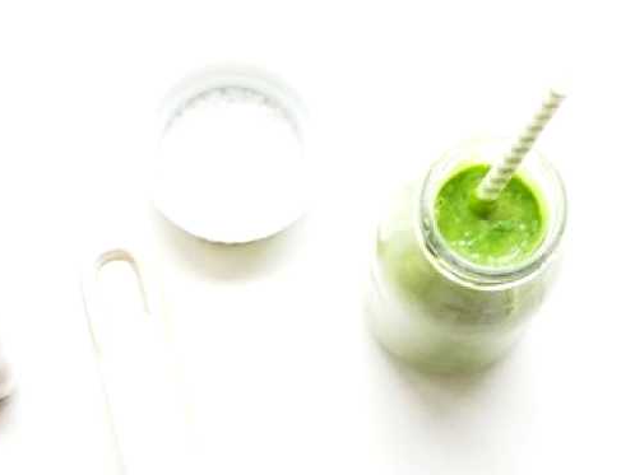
Estimate the distance from the camera to the glass milk bottle. I need it in inches. No need to be exact.
Answer:
37 inches
Find the distance between the point at (x=610, y=91) and the camera. I need it in inches. No need to be exact.
Answer:
41 inches
What's the length of the vector from the point at (x=473, y=66) to the glass milk bottle seen at (x=458, y=284)? I need it in inches. No need to be exact.
Answer:
6 inches
what depth is the point at (x=473, y=66) at
I need it in inches. No need to be exact.
Answer:
41 inches
What's the distance to the point at (x=276, y=12) from the camera position? I need it in inches. No need to be exact.
Answer:
41 inches
Q: distance between the point at (x=610, y=91) and the point at (x=276, y=12)? I need it in inches. No need to be exact.
Answer:
6 inches
How far away from the viewer does the point at (x=625, y=85) sit? I need it in inches. No need to be exact.
Answer:
41 inches
